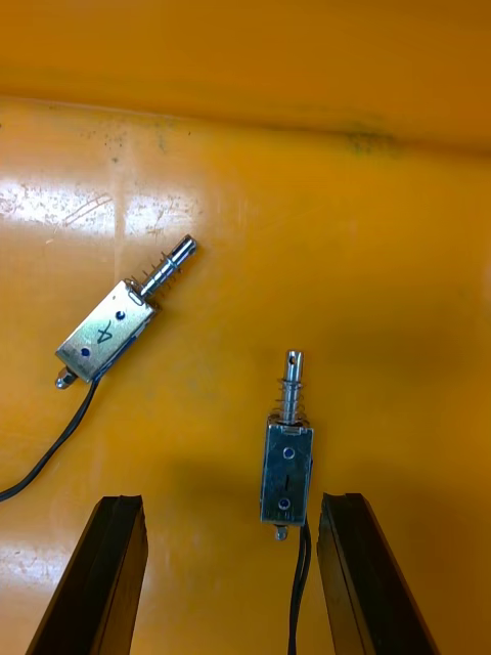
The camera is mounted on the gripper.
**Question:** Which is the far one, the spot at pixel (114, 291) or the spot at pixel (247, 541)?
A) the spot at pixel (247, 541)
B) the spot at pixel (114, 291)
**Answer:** A) the spot at pixel (247, 541)

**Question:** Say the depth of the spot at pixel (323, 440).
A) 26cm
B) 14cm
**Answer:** B) 14cm

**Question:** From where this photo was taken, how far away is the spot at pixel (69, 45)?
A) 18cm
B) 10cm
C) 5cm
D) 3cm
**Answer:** B) 10cm

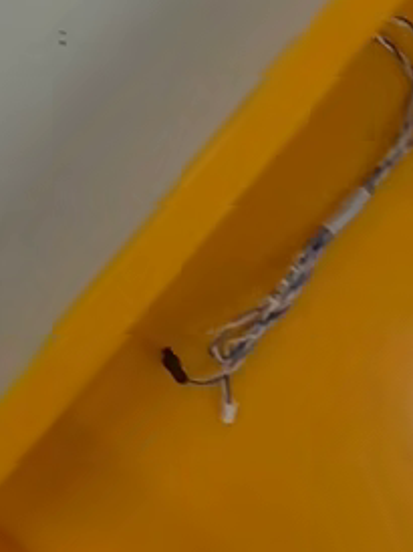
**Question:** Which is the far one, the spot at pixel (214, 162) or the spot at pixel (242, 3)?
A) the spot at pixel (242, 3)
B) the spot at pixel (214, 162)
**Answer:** A) the spot at pixel (242, 3)

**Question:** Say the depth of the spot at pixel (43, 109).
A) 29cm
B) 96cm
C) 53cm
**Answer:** A) 29cm

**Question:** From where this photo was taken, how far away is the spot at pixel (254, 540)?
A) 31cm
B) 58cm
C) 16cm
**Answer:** A) 31cm

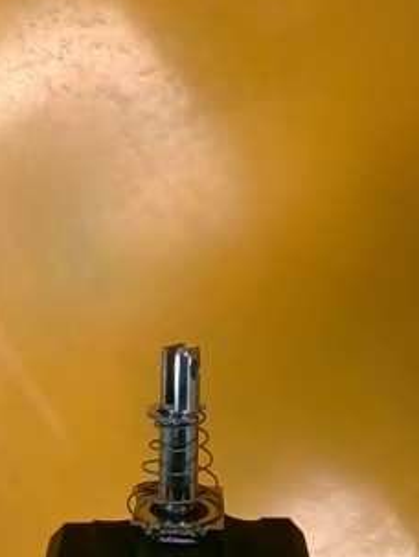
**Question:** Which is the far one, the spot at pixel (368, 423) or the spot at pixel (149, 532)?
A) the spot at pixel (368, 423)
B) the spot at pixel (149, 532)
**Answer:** A) the spot at pixel (368, 423)

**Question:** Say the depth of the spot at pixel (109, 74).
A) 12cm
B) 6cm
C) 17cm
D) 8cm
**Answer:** C) 17cm

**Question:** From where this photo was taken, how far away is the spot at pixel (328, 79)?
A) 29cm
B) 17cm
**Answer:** B) 17cm

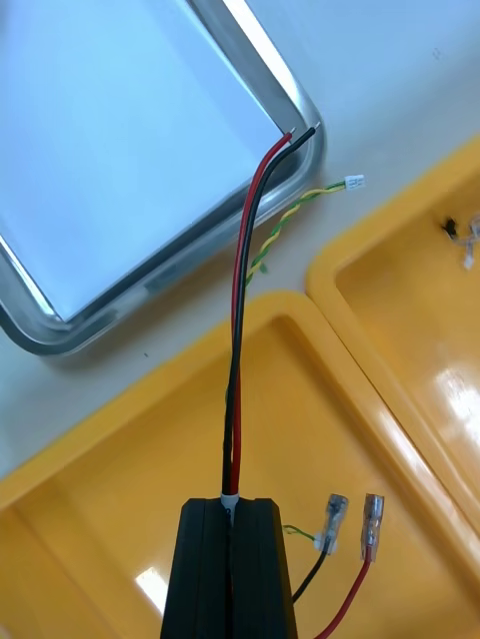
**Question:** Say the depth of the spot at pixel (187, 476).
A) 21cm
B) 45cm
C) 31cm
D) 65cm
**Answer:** C) 31cm

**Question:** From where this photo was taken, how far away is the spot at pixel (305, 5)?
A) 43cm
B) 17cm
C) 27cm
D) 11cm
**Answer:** C) 27cm

